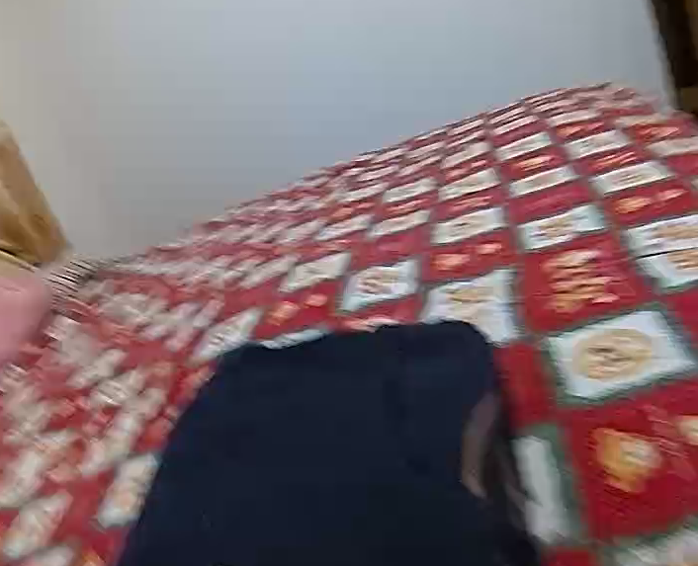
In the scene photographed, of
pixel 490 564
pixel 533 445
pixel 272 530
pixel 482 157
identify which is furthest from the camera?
pixel 482 157

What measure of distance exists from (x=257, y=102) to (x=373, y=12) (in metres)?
0.558

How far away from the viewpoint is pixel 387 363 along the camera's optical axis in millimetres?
344

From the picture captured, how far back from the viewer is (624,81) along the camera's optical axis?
2.195 meters

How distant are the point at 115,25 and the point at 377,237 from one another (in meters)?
2.076

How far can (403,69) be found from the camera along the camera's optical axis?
7.463ft

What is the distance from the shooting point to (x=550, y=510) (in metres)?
0.263

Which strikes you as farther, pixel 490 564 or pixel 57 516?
pixel 57 516

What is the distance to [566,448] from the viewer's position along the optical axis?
0.969ft

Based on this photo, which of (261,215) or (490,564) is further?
(261,215)

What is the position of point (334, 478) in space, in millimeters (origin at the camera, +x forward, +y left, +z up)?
(266, 8, -88)

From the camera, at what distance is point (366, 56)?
2.264 m

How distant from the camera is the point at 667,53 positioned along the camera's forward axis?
2.098 metres

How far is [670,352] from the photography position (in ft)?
1.066

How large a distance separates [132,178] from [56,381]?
66.28 inches

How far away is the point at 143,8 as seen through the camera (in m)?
2.226

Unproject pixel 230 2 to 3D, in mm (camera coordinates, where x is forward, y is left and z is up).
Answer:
(2217, 512, 1122)

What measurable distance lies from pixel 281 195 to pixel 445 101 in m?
1.059

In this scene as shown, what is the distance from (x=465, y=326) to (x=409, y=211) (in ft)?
1.664

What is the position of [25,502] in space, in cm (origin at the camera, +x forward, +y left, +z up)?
(57.3, 37.0, -21.4)

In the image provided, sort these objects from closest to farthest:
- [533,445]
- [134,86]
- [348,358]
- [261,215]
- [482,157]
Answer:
[533,445] → [348,358] → [482,157] → [261,215] → [134,86]

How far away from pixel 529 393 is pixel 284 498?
169 mm

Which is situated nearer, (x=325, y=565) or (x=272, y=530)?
(x=325, y=565)
